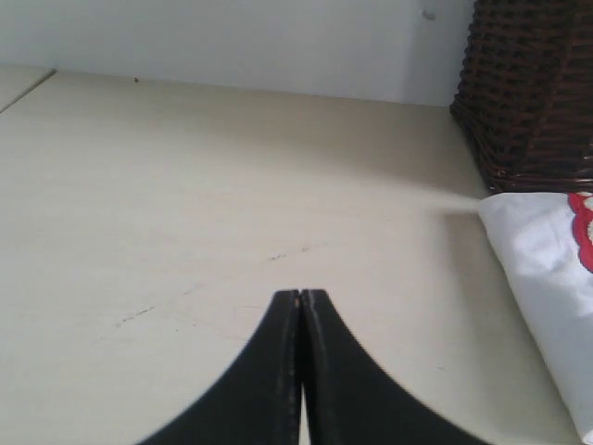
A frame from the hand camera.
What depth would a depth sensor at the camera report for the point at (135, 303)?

33.6 centimetres

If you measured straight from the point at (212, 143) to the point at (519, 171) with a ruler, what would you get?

33.5 centimetres

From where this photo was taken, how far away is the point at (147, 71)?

68.1 centimetres

